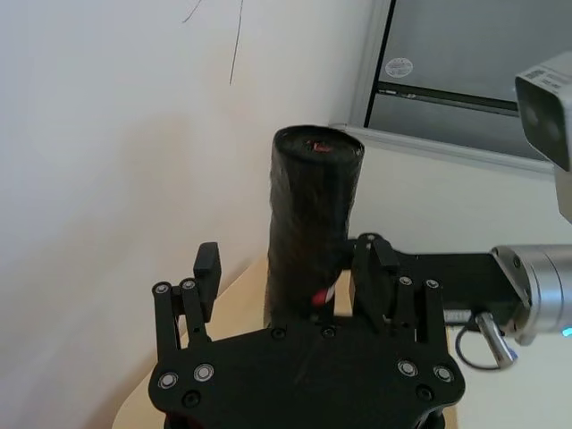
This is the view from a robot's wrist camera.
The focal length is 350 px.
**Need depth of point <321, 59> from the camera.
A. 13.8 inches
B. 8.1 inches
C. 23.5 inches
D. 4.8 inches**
C.

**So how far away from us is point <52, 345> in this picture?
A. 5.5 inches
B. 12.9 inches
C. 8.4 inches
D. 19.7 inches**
C.

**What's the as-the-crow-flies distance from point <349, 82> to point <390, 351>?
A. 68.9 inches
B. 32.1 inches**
B.

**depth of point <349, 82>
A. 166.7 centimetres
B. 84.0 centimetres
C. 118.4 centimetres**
B.

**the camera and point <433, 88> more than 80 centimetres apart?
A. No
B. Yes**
B.

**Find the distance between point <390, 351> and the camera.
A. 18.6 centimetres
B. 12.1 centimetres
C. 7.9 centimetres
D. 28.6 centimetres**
B.

